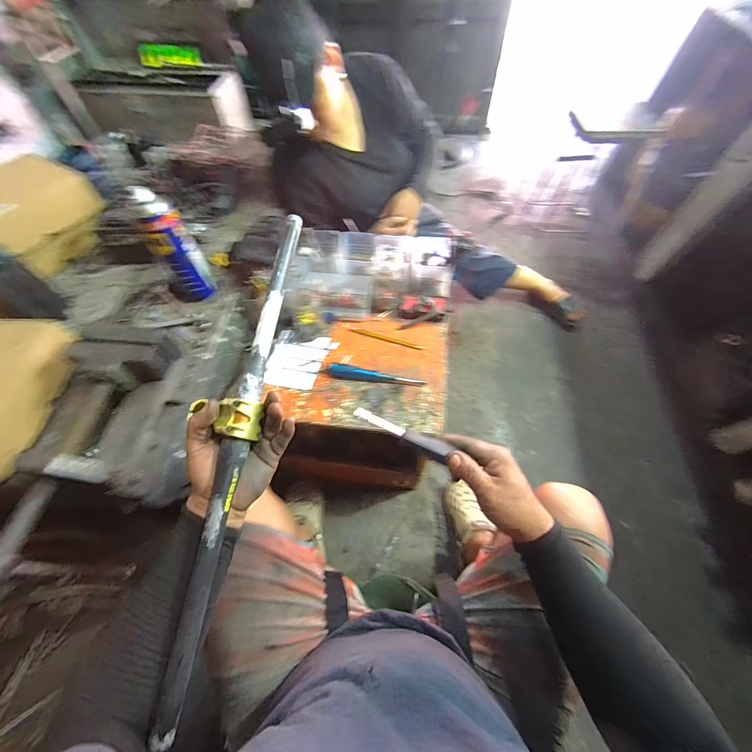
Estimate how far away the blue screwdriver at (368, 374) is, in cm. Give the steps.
Opposite edges: (324, 369), (426, 383)
Real size across the view ≈ 21.2 cm
Size in pixels = √((426 − 324)² + (383 − 369)²) = 103 px
Focal length ≈ 320 px
Depth = focal length × real size / size in pixels = 320 × 21.2 / 103 = 65.9 cm
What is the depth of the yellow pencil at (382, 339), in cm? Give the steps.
Opposite edges: (347, 328), (423, 349)
Real size across the view ≈ 17.8 cm
Size in pixels = √((423 − 347)² + (349 − 328)²) = 79 px
Depth = focal length × real size / size in pixels = 320 × 17.8 / 79 = 72.1 cm
